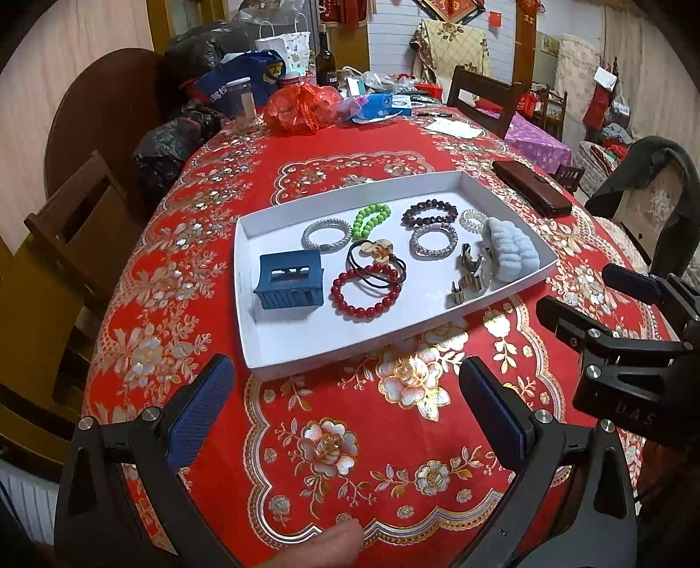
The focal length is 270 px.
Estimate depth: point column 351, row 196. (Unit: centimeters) It's 34.4 centimeters away.
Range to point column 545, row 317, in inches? Estimated at 4.8 inches.
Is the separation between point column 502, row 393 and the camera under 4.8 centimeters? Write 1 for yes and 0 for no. 0
